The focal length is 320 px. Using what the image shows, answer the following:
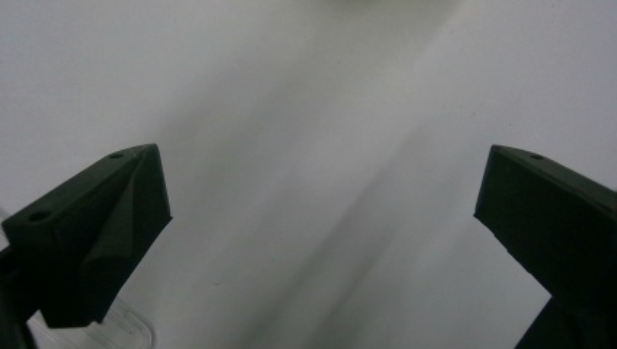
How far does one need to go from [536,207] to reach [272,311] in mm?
101

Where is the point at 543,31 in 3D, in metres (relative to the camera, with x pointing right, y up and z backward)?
(0.104, 0.063, -0.137)

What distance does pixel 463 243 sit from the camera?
0.428 feet

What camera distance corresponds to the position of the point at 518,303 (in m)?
0.127

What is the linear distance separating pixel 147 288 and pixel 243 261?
4.2 centimetres

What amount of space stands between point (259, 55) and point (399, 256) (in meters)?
0.105

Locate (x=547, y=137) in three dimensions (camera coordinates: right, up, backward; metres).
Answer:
(0.103, 0.016, -0.133)

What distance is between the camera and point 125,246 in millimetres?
71

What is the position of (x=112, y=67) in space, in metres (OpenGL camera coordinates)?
(-0.087, 0.048, -0.140)

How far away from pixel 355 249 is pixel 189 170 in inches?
3.07

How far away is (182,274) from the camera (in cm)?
13.2

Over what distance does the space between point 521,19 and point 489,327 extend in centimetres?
13.3

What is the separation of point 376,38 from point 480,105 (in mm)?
54

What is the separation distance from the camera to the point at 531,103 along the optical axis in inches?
5.30

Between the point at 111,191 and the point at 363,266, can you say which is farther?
the point at 363,266

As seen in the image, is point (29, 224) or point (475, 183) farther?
point (475, 183)

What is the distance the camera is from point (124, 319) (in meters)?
0.130

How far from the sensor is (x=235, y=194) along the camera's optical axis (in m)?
0.134

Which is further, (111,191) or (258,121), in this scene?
(258,121)

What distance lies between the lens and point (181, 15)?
0.141 meters

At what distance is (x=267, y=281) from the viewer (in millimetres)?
131
